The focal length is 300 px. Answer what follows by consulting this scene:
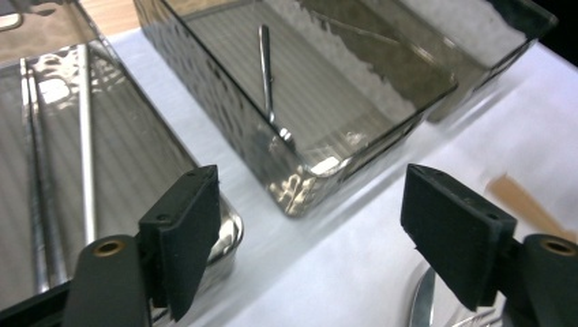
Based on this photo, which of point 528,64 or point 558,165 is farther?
point 528,64

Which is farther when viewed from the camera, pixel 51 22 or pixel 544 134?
pixel 544 134

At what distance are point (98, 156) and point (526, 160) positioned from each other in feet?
1.317

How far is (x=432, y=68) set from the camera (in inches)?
9.35

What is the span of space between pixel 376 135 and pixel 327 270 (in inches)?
5.45

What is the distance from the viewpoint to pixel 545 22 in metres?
0.308

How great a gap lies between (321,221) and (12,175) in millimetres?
225

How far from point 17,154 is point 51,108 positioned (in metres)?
0.045

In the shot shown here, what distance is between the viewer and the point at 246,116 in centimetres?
20.0

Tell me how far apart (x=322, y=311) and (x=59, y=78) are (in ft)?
0.944

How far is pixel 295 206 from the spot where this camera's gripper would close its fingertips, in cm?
9.8

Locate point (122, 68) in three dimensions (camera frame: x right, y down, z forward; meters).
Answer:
(-0.103, -0.059, 0.181)

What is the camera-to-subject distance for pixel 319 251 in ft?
0.724

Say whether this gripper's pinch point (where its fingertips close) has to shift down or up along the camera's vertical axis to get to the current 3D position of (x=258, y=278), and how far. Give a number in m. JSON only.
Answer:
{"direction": "down", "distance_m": 0.072}

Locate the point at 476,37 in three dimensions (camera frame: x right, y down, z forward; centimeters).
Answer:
(23.4, -15.8, 36.6)

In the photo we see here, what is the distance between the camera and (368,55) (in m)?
0.280

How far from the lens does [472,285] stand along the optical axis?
71 mm

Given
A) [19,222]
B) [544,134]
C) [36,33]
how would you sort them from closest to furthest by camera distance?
[19,222] → [36,33] → [544,134]

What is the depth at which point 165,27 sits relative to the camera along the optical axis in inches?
9.41

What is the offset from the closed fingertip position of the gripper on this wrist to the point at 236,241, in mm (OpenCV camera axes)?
(-34, 29, 26)

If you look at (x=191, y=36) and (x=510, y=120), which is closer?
(x=191, y=36)

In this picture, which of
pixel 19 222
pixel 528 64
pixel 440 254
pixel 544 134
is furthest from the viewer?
pixel 528 64

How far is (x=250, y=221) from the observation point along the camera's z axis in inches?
8.79

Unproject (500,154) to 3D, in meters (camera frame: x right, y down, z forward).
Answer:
(0.219, -0.010, 0.303)

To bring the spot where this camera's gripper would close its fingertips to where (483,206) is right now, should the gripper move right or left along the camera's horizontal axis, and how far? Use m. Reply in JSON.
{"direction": "right", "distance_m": 0.037}

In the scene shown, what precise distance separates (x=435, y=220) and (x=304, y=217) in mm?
155

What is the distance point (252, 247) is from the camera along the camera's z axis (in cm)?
21.4
